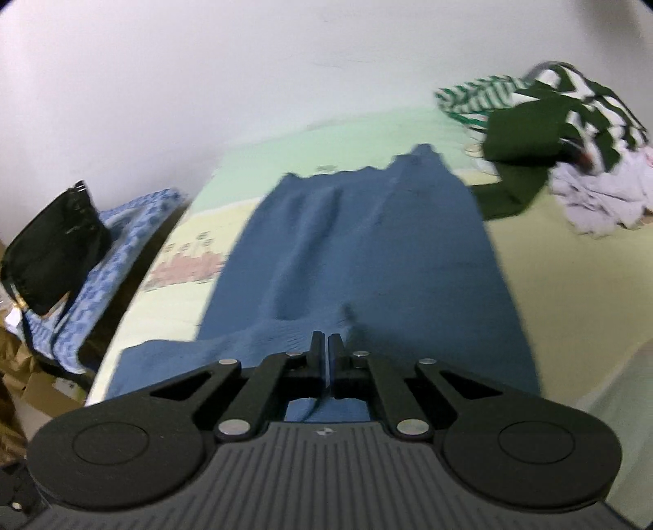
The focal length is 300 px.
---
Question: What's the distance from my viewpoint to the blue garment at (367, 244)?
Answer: about 29 centimeters

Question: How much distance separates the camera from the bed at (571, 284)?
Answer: about 21 centimeters

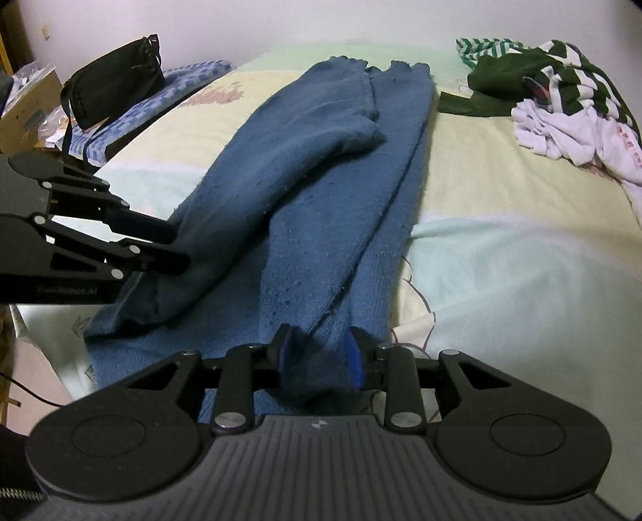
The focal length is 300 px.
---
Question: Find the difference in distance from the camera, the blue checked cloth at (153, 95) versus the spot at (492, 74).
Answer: about 22 centimeters

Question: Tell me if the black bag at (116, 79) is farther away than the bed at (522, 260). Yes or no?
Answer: yes

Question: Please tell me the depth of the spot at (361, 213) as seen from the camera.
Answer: about 20 centimeters

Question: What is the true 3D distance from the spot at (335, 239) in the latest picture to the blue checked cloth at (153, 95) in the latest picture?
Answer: about 66 centimeters

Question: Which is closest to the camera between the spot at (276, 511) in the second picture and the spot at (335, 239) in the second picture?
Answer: the spot at (276, 511) in the second picture

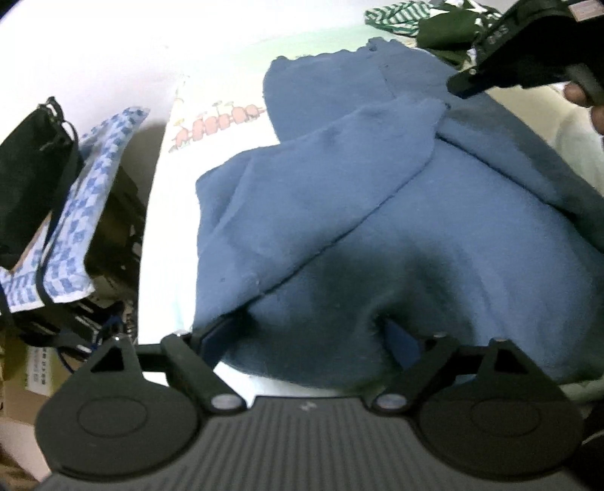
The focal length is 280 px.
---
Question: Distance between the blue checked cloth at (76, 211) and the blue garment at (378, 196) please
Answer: about 40 centimeters

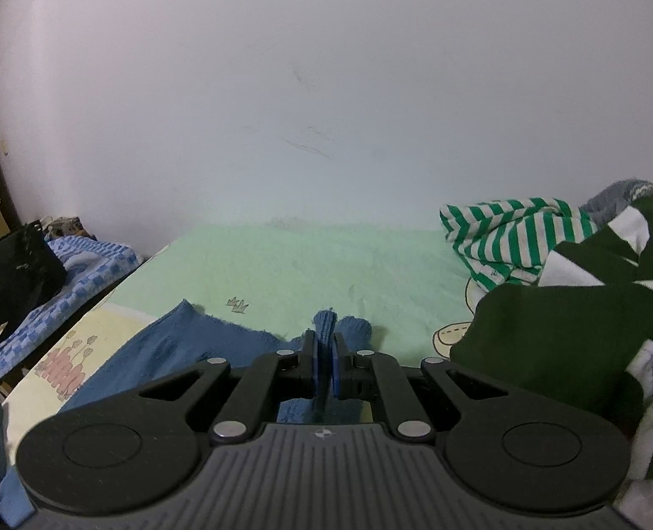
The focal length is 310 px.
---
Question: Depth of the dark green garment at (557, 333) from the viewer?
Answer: about 14 centimeters

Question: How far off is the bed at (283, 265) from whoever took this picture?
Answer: about 39 centimeters

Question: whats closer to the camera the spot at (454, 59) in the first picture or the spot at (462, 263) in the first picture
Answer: the spot at (462, 263) in the first picture

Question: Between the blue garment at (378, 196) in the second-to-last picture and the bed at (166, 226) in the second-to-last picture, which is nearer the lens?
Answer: the blue garment

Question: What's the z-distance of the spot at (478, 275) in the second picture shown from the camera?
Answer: about 19 centimeters

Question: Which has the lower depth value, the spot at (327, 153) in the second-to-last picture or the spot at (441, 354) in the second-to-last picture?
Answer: the spot at (441, 354) in the second-to-last picture

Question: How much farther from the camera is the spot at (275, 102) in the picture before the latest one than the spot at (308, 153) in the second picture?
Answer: 11 centimeters

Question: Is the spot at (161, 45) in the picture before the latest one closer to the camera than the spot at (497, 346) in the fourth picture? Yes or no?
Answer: no

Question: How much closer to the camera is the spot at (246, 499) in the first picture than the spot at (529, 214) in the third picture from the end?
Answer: 18 centimeters

